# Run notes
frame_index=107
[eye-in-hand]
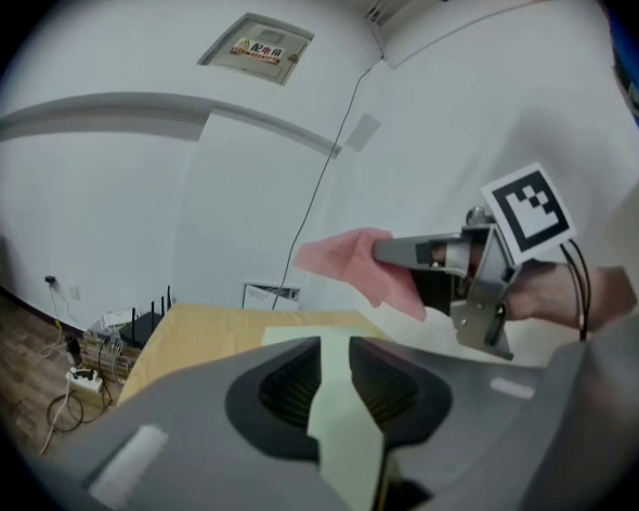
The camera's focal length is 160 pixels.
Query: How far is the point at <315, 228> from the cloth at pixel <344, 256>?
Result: about 63.9 cm
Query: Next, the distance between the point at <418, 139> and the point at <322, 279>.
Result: about 77.7 cm
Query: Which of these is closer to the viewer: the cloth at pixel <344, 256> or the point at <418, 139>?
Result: the cloth at pixel <344, 256>
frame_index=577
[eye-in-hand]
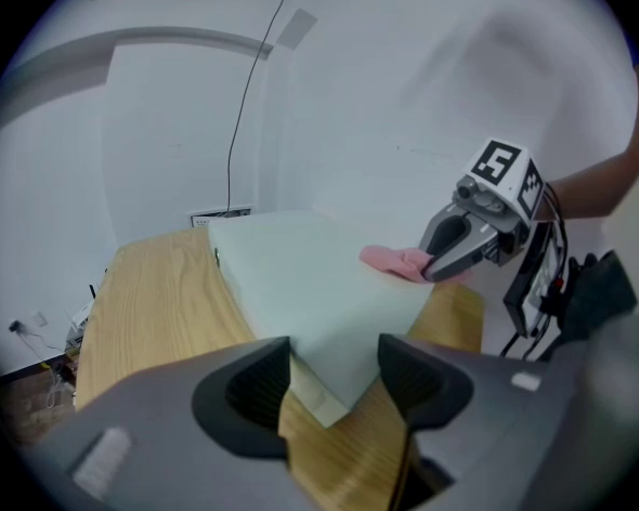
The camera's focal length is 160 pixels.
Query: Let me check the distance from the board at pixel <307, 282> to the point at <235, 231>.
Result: about 16.0 cm
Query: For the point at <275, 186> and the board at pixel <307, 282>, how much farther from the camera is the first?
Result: about 64.4 cm
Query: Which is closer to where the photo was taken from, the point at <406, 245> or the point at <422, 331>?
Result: the point at <422, 331>
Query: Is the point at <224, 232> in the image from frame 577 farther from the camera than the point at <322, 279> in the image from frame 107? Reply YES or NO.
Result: NO
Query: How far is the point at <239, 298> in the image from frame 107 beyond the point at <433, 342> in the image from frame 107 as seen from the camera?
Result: about 43.3 cm
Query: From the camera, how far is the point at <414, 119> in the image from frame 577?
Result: about 27.9 cm
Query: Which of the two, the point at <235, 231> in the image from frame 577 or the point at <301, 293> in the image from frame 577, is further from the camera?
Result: the point at <235, 231> in the image from frame 577
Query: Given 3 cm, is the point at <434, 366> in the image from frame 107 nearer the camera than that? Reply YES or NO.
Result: NO
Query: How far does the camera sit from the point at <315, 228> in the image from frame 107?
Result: about 84.2 cm
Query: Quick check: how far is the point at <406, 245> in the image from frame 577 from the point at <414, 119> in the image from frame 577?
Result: about 30.9 cm
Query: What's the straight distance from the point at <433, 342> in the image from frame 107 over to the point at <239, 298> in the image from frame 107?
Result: about 81.3 cm
